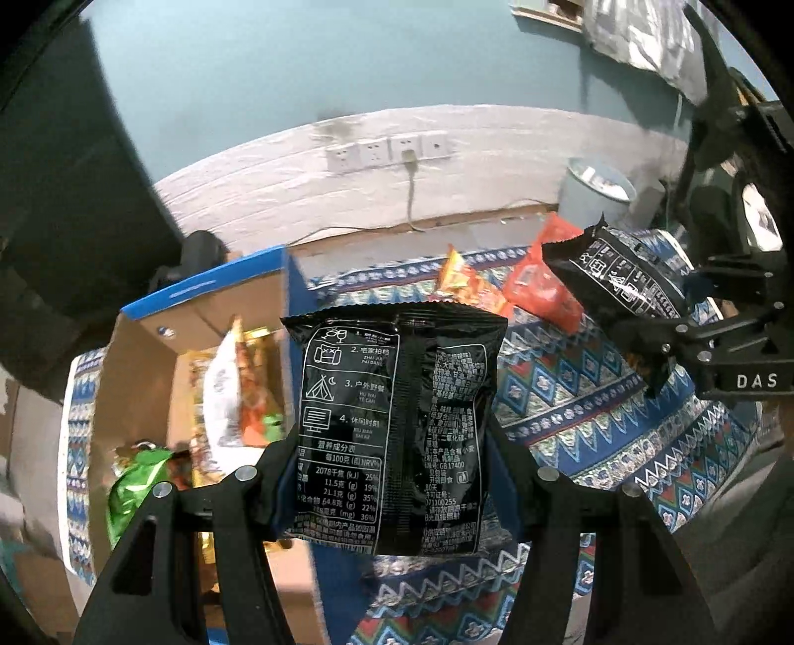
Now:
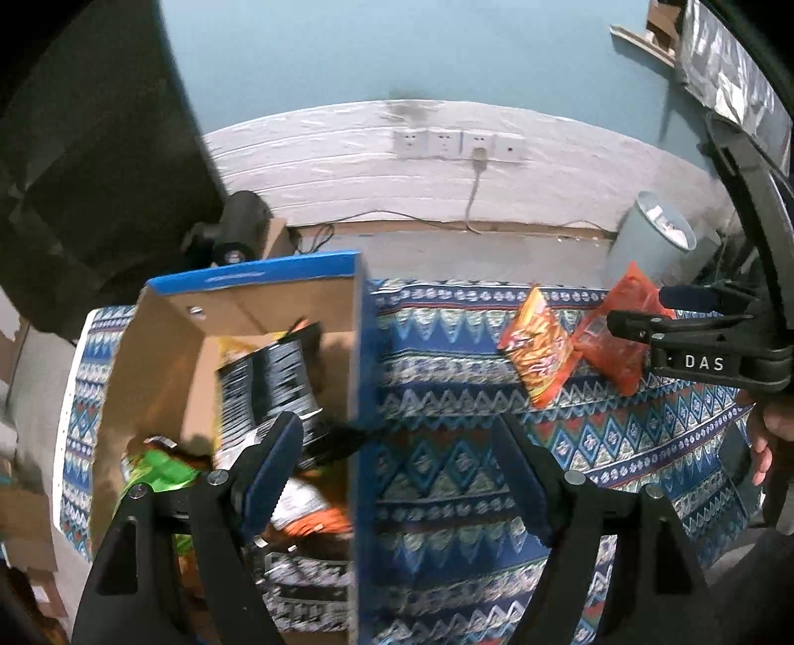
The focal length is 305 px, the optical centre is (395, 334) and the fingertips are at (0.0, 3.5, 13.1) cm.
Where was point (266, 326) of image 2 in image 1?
[225, 333]
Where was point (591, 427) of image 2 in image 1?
[542, 369]
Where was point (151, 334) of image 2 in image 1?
[129, 355]
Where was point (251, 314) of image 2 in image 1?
[212, 324]
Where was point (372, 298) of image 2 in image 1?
[314, 293]
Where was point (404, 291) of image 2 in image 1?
[340, 280]
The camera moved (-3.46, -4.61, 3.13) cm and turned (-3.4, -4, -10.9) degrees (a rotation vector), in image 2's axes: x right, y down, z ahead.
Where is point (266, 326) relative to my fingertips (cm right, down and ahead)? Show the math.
Match in image 1: (225, 333)
Lens distortion: too large to triangulate
Estimated depth ≈ 29.8 cm
Right of the camera ≈ -13.4 cm
Down from the camera ≈ -0.8 cm
Offset = (right, down, depth) − fingertips = (-13.4, -0.8, 29.8) − (0.0, 3.5, 13.1) = (-13.4, -4.3, 16.7) cm
Between the fingers? no
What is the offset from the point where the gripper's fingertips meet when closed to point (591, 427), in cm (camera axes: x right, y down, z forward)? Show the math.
Match in image 1: (542, 369)
Lens distortion: too large to triangulate
Estimated depth ≈ 26.0 cm
Right of the camera ≈ 20.5 cm
Down from the camera ≈ 9.8 cm
Offset = (right, down, depth) − fingertips = (20.5, 9.8, 26.0) − (0.0, 3.5, 13.1) = (20.5, 6.3, 12.9) cm
Between the fingers? no
